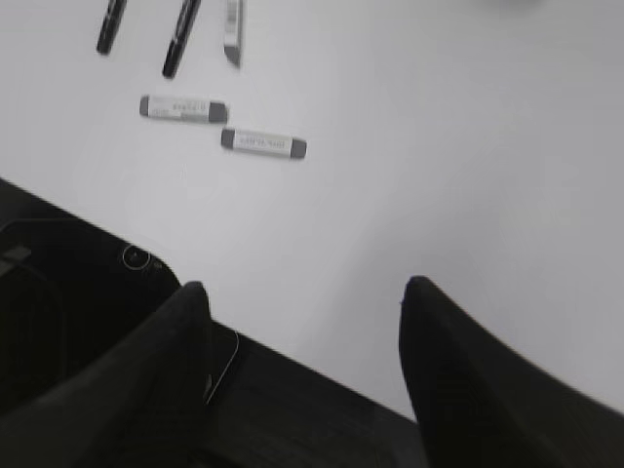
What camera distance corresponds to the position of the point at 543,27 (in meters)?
0.385

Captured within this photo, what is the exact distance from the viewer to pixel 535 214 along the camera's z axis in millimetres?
384

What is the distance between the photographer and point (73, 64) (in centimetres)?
36.4

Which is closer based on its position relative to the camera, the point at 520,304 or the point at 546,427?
the point at 546,427

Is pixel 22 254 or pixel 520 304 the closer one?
pixel 520 304

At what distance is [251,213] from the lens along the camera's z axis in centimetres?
37.1

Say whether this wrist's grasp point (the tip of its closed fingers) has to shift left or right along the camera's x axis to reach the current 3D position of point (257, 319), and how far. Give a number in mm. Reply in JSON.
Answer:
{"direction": "left", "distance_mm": 42}

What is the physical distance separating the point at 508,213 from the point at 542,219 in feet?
0.092

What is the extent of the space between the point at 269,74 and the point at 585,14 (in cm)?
25.9

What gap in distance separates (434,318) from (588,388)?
36.8 centimetres

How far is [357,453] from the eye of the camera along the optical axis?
40.37 inches

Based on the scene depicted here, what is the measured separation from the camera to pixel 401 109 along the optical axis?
378mm

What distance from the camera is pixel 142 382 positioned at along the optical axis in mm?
76

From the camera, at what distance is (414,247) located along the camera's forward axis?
0.378 m

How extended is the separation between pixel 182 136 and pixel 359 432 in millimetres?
861

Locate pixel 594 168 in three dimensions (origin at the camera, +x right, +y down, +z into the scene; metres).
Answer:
(0.225, -0.038, 0.387)

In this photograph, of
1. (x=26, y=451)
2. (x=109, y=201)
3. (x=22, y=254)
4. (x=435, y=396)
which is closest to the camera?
(x=26, y=451)

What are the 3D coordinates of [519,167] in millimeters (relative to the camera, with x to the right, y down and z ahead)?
(163, -39, 383)

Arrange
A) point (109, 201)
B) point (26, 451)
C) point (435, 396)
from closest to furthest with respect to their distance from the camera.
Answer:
point (26, 451) → point (435, 396) → point (109, 201)

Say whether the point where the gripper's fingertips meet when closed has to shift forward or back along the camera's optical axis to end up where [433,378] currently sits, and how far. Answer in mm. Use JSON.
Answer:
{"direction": "back", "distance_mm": 23}

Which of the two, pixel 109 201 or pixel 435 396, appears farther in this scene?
pixel 109 201

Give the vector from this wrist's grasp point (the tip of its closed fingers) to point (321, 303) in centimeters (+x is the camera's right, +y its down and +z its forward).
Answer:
(0.7, 4.3, 25.2)

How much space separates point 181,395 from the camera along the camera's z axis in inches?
3.78

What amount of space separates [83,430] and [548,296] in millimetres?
389

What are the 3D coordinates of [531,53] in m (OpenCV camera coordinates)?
(0.174, -0.130, 0.385)

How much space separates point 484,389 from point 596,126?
1.263 feet

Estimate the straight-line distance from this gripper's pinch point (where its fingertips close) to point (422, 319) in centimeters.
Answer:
3.1
